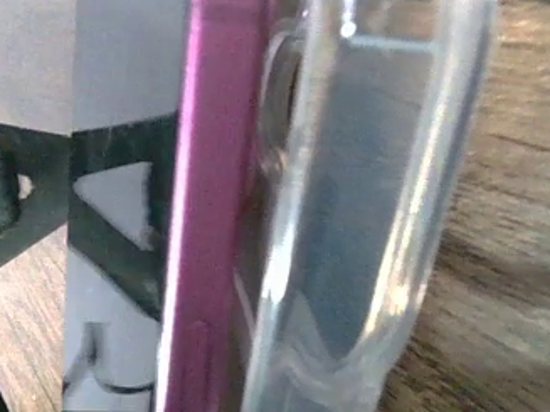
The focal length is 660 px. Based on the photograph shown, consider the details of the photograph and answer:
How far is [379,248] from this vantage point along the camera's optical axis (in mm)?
62

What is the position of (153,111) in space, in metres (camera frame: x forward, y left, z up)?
(0.072, 0.013, 0.010)

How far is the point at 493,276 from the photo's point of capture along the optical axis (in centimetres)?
6.8

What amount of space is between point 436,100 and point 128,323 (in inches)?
1.73

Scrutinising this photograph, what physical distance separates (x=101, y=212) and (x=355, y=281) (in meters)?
0.043

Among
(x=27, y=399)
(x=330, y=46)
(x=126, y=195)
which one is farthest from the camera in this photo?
(x=27, y=399)

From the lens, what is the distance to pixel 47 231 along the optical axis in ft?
0.485

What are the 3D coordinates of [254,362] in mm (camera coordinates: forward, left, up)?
(65, 2, -16)

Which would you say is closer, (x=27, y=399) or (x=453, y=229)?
(x=453, y=229)

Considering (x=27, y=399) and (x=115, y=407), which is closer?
(x=115, y=407)

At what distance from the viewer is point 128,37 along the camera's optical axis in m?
0.081

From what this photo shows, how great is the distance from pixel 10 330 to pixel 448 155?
0.774ft

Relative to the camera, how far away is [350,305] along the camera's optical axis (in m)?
0.063

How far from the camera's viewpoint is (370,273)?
0.062m

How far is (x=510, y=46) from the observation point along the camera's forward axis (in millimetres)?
66

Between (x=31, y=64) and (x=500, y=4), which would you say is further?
(x=31, y=64)

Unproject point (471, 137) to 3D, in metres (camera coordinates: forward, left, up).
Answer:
(0.070, -0.020, 0.007)

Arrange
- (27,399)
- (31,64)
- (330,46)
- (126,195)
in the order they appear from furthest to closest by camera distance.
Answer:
(27,399) > (31,64) > (126,195) > (330,46)

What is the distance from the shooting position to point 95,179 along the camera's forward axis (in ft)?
0.313

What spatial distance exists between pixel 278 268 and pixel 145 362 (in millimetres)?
22

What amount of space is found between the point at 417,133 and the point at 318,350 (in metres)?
0.022

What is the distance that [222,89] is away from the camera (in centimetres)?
6.4

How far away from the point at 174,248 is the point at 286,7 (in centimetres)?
2.6
